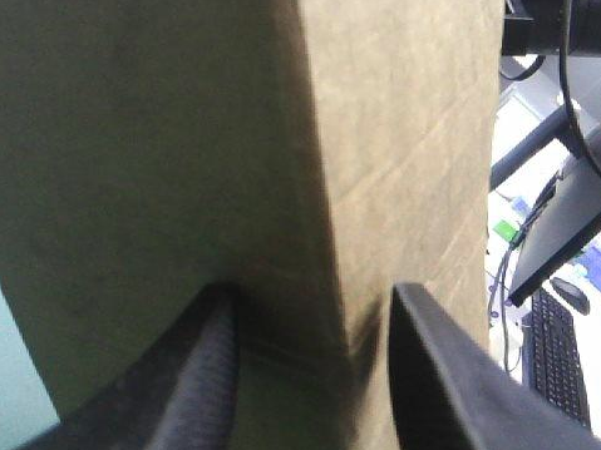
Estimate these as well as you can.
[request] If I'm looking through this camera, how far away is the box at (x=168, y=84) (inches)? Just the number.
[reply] 3.8
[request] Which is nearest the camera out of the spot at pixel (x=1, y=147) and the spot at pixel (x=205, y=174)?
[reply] spot at pixel (x=205, y=174)
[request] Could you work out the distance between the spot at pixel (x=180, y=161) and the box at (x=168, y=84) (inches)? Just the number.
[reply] 0.5
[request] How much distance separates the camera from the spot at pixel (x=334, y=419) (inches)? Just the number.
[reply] 4.8
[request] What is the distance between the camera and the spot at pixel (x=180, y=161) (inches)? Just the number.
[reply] 4.1
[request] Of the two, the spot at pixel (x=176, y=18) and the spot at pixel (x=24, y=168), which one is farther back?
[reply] spot at pixel (x=24, y=168)
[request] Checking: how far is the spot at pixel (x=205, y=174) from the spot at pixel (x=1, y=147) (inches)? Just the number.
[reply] 2.0
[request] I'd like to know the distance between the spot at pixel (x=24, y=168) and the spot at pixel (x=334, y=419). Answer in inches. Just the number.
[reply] 3.1
